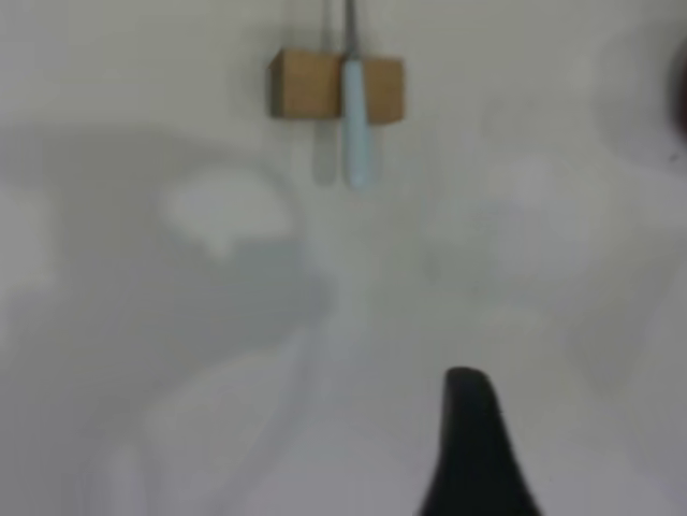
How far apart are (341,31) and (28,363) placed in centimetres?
22.6

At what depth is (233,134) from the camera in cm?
33.4

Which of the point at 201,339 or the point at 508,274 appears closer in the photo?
the point at 201,339

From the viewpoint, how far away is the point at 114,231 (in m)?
0.321

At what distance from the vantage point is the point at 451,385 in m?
0.116

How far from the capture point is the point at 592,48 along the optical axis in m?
0.386

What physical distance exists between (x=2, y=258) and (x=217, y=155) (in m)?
0.110

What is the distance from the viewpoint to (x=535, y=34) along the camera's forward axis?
1.239ft

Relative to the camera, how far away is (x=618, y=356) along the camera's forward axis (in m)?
0.410

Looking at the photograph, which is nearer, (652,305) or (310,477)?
(310,477)

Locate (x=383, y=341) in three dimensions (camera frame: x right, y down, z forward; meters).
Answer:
(0.018, 0.042, 0.365)

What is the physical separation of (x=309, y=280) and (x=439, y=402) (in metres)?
0.105

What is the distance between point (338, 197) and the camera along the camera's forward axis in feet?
1.154

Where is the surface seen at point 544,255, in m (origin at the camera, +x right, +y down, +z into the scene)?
(0.115, -0.006, 0.390)

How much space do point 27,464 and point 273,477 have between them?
0.120 metres

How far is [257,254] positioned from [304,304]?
3.7 centimetres

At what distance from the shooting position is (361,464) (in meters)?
0.368

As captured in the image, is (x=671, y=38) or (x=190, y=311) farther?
(x=671, y=38)

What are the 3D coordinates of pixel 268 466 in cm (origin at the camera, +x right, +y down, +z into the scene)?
(-4.4, 10.7, 35.2)

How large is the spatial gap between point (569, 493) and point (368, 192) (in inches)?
8.86

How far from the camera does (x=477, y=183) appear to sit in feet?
1.227
